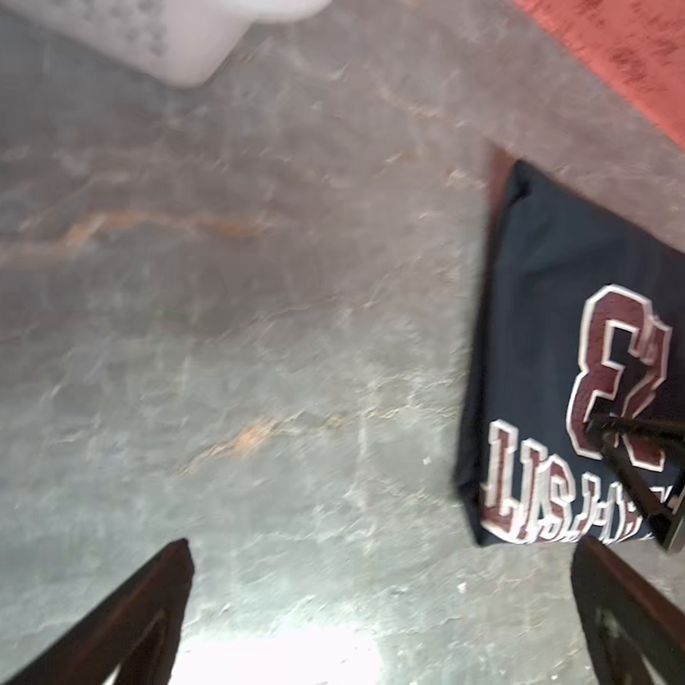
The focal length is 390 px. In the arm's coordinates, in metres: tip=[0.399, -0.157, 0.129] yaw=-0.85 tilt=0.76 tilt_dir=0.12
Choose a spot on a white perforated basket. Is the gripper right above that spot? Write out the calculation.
White perforated basket: pixel (193, 41)
Going straight down, the gripper lands at: (268, 477)
Error right in the picture ≈ -0.047 m
Error up in the picture ≈ 0.168 m
Picture right, in the arm's axes = (cos(yaw), sin(yaw)) = (cos(-0.85), sin(-0.85)) = (0.660, -0.751)
Picture up, in the arm's axes = (-sin(yaw), cos(yaw)) = (0.751, 0.660)
Move = error right × picture right + error up × picture up = -0.047 × (0.660, -0.751) + 0.168 × (0.751, 0.660) = (0.095, 0.146) m
Target = tip + move = (0.399, -0.157) + (0.095, 0.146) = (0.494, -0.011) m
Length of the move = √(0.095² + 0.146²) = 0.174 m
Lined up (within 0.02 m)? 0.174 ≥ 0.02, so no
